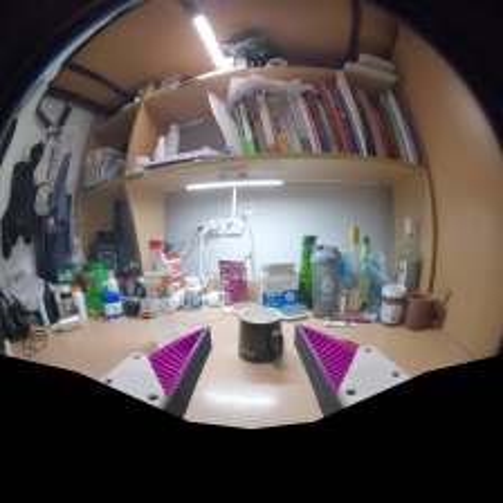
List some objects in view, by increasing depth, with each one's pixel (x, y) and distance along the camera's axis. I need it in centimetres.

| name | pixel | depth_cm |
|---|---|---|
| black mug | [259, 337] | 36.0 |
| book | [364, 102] | 40.4 |
| book | [351, 104] | 40.5 |
| book | [396, 133] | 41.8 |
| book | [326, 93] | 43.6 |
| book | [389, 149] | 44.7 |
| book | [261, 104] | 48.2 |
| book | [324, 142] | 48.5 |
| clear glass bottle | [409, 252] | 48.6 |
| book | [281, 140] | 49.6 |
| book | [304, 138] | 49.7 |
| gray shaker bottle | [324, 259] | 54.4 |
| green bottle | [306, 243] | 65.6 |

